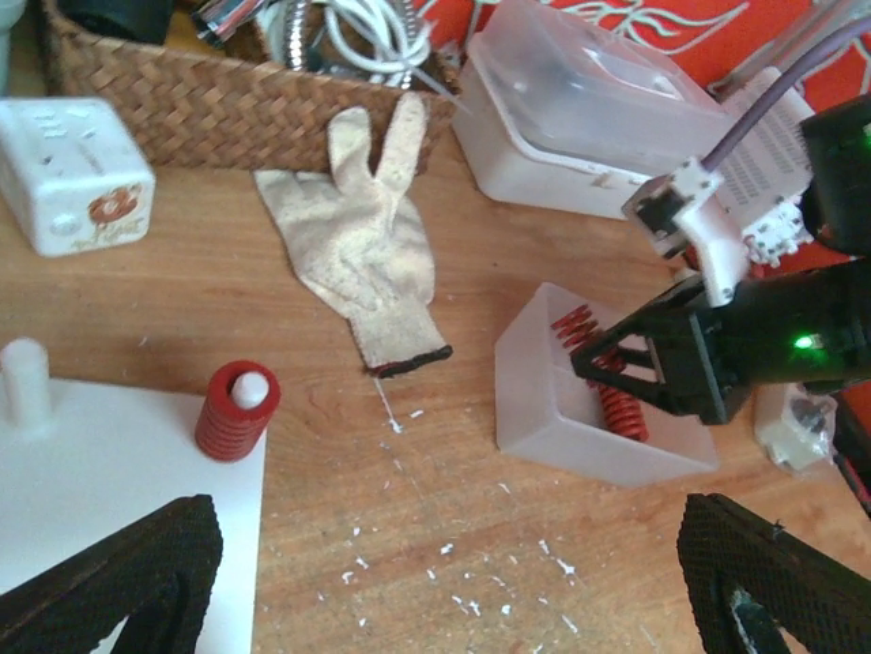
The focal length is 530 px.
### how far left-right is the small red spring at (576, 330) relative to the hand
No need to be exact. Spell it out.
three inches right

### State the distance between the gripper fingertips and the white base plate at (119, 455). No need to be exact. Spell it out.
eight inches

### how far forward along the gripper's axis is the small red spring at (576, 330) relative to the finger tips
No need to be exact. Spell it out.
ten inches

